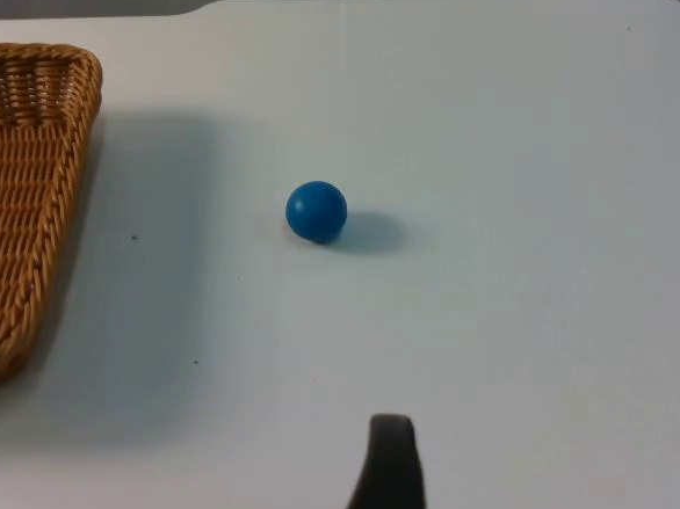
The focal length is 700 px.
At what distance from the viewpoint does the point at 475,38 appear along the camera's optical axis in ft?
2.32

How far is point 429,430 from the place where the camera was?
16.52 inches

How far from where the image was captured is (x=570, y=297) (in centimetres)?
49.2

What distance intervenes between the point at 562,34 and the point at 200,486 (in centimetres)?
56.2

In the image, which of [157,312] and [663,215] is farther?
[663,215]

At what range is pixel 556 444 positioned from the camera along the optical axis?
16.38 inches

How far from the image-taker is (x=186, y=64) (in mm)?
663

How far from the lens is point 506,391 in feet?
1.44

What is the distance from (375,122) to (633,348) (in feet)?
0.92

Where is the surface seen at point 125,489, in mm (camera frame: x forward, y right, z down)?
(390, -119, 131)

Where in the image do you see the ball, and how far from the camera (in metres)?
(316, 211), 0.491 metres

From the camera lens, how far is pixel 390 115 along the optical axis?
2.043 ft

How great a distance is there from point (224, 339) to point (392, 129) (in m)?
0.25

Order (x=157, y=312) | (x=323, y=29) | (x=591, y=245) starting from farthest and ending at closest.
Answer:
(x=323, y=29) > (x=591, y=245) > (x=157, y=312)

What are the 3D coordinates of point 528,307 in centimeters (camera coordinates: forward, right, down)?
(48.4, 12.8, 3.7)

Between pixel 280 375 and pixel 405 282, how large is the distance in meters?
0.12

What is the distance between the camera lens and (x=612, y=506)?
39.2 centimetres

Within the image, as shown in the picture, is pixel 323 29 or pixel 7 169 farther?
pixel 323 29
